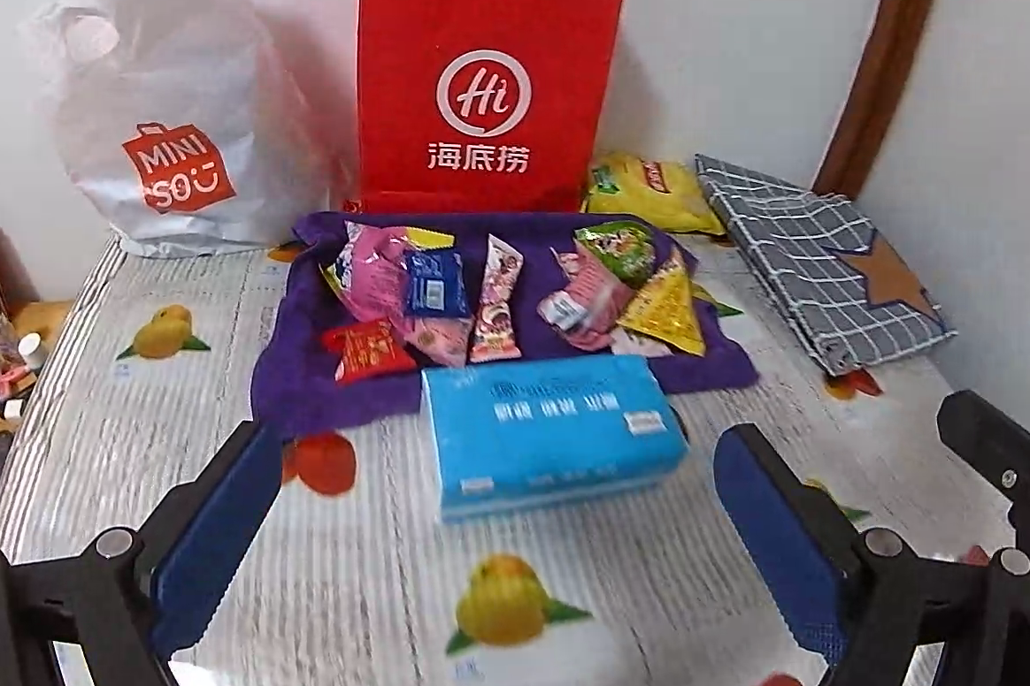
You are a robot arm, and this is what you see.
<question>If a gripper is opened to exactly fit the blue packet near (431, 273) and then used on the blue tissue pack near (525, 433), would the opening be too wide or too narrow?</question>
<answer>too narrow</answer>
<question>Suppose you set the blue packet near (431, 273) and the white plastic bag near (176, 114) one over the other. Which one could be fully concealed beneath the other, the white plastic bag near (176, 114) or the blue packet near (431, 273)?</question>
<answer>the blue packet</answer>
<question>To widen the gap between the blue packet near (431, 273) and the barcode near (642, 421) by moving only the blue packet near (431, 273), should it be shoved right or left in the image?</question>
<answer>left</answer>
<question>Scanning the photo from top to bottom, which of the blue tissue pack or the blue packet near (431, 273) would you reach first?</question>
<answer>the blue packet</answer>
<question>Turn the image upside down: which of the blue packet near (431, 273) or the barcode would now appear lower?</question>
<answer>the blue packet</answer>
